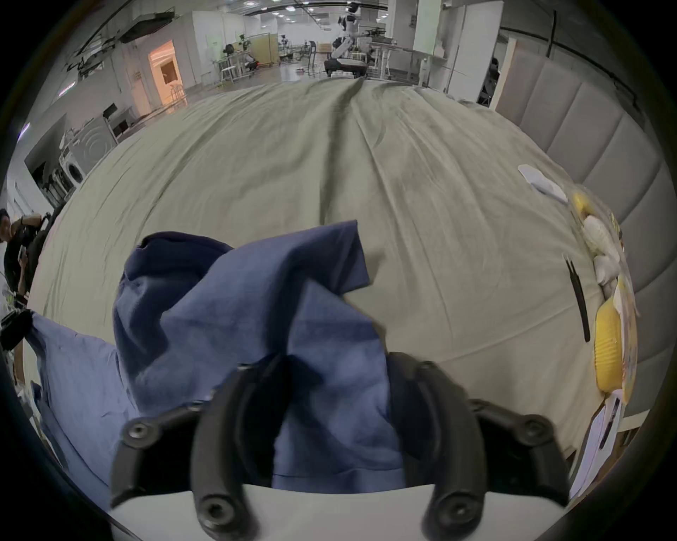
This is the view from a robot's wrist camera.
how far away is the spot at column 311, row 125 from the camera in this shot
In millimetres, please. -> 223 mm.
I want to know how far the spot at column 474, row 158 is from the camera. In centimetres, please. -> 20.8 cm.
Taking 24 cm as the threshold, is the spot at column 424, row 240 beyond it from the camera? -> No.
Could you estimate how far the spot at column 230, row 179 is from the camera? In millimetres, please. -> 169 mm.
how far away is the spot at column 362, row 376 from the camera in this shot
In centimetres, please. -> 10.2 cm.
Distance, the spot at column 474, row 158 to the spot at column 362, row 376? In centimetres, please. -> 29.8 cm.
